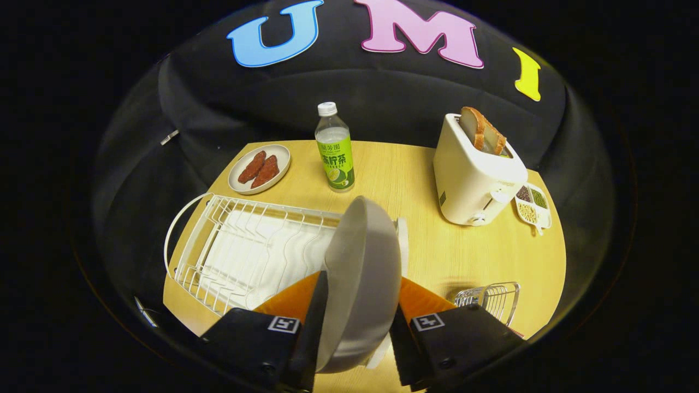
Q1. Give me the depth of the surface at [353, 95]. [millimeters]
A1. 404 mm

Q2. How far is the surface at [319, 170] beyond the surface at [452, 274] as seen from the camera? [millimeters]
A2. 180 mm

Q3. 520 mm — is the surface at [464, 124] closer than that to the camera? True or false?
A3. True

